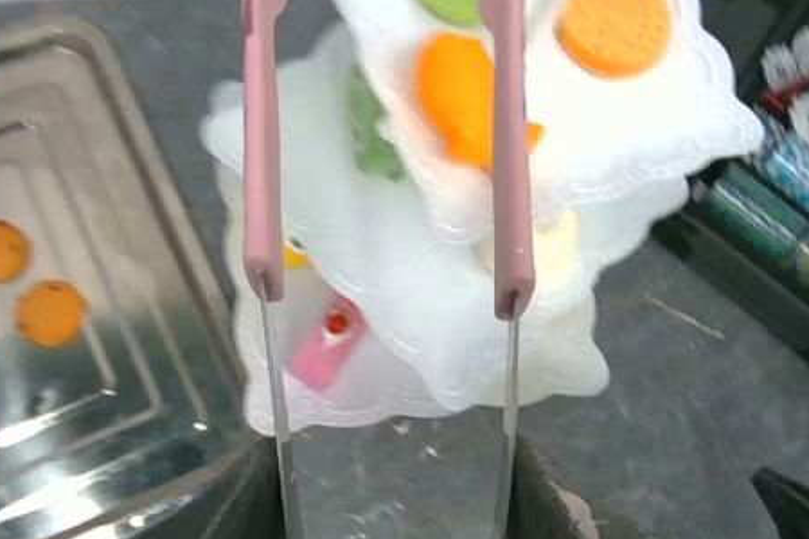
Q: To centre the round orange cookie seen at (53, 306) in the photo, should the camera be panned right or left?
A: left
Q: Which half of the picture (right or left) would you mask so that the round orange cookie stays visible?
A: right
